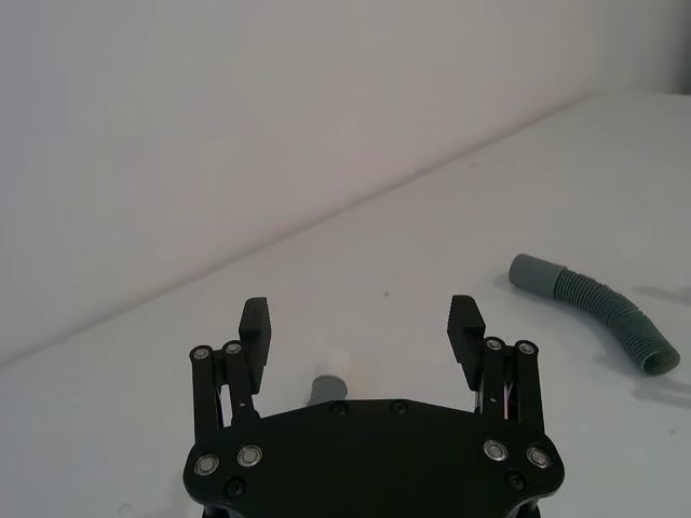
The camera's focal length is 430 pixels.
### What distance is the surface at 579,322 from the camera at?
around 35.1 centimeters

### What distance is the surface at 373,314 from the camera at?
around 40.6 centimeters

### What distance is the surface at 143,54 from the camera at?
around 37.4 centimeters

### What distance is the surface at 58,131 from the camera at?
around 35.7 centimeters

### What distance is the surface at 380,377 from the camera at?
around 34.5 centimeters

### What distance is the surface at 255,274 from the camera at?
around 49.0 centimeters

